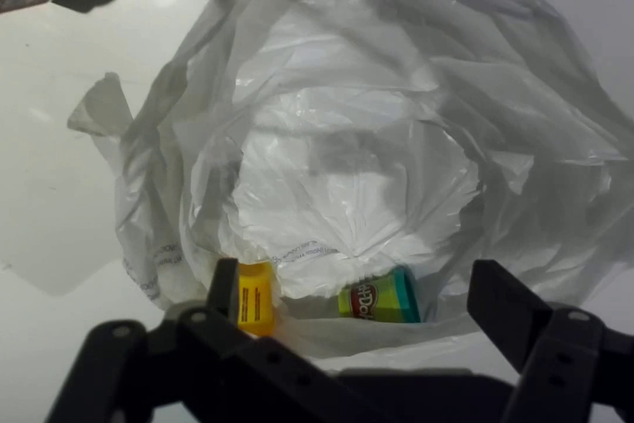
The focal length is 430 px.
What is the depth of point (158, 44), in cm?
27.2
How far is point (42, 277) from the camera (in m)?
0.38
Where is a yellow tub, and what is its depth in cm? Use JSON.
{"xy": [256, 300], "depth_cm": 32.4}
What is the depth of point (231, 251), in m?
0.33
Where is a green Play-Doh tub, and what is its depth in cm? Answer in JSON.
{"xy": [381, 297], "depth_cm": 33.1}
